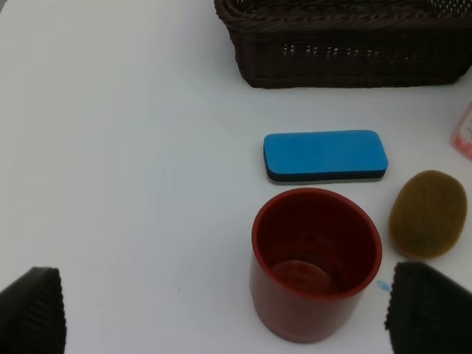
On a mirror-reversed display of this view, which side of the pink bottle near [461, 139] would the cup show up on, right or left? Right
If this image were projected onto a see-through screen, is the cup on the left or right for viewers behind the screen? Left
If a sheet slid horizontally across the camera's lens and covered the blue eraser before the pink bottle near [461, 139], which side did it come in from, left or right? Left
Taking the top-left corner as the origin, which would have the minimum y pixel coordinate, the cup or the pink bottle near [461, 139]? The pink bottle
